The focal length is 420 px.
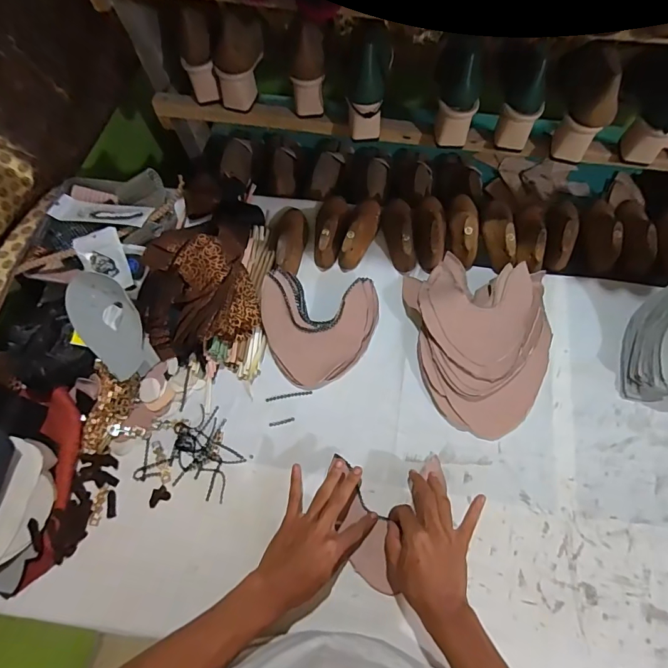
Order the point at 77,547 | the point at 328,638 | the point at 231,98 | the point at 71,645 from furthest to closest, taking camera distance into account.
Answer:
the point at 71,645 → the point at 231,98 → the point at 77,547 → the point at 328,638

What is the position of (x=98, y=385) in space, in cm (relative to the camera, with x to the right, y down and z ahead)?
(-35.2, 7.7, 62.8)

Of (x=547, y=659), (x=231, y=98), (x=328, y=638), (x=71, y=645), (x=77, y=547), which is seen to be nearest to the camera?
(x=328, y=638)

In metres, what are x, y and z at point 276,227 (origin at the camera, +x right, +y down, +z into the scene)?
(-0.099, -0.181, 0.716)

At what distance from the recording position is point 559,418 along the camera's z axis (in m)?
0.610

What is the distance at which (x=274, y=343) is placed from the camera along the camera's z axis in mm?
648

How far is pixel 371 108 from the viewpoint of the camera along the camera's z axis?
23.93 inches

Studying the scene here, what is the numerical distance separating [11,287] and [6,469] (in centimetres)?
29.3

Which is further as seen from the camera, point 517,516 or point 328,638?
point 517,516

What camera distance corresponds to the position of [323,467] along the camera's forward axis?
60.1cm

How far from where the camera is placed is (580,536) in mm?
558

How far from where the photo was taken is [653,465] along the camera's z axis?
58.5 cm

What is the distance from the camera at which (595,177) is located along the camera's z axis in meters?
0.925

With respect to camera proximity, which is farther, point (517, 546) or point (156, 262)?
point (156, 262)

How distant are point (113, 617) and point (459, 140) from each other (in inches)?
31.88

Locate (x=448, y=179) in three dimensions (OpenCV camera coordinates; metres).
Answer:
(0.237, -0.319, 0.870)

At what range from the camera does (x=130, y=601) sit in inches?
21.37

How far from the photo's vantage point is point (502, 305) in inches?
25.00

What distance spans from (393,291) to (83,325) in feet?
1.559

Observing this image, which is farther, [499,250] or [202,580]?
[499,250]

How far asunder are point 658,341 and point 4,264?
97.7cm

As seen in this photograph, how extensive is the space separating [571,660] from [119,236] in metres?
0.854

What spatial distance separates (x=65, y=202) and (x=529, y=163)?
925 mm
